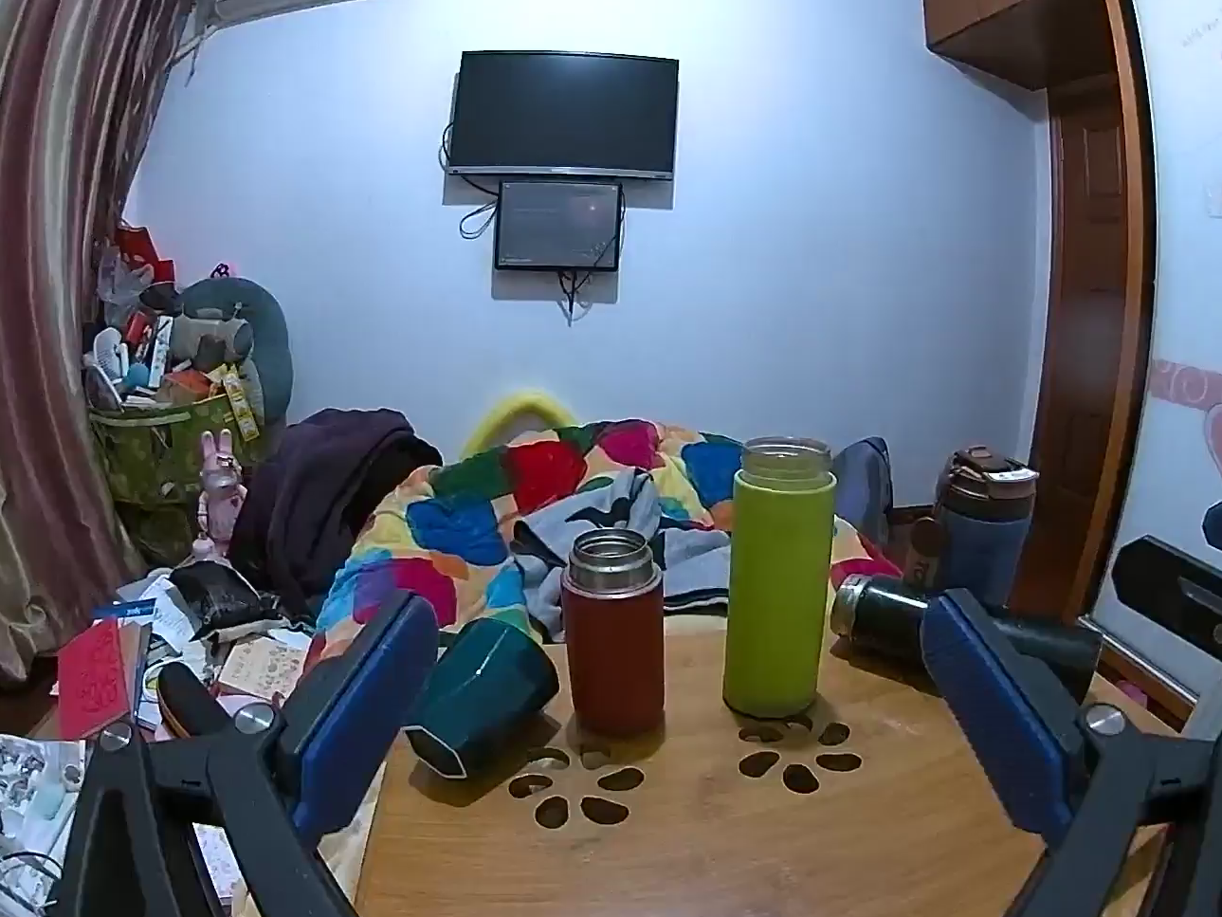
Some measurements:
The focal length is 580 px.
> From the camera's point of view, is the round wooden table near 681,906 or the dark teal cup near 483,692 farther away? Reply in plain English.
The dark teal cup, it's more distant.
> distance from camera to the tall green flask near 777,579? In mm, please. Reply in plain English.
Estimated at 336 millimetres.
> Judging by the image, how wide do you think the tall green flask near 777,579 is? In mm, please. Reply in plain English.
Looks like 63 millimetres.
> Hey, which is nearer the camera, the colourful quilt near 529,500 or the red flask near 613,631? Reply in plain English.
It's the red flask.
